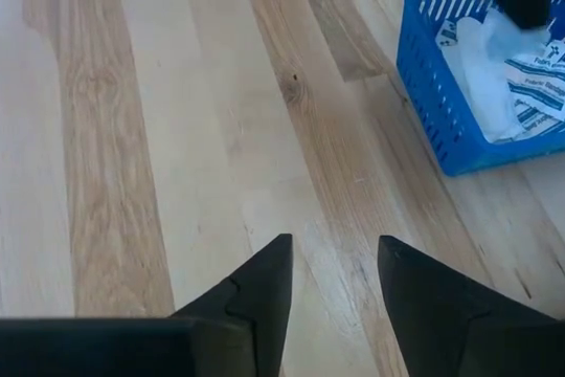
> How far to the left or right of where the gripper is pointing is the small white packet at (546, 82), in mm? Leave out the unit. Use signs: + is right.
+131
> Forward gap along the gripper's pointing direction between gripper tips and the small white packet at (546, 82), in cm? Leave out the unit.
11.2
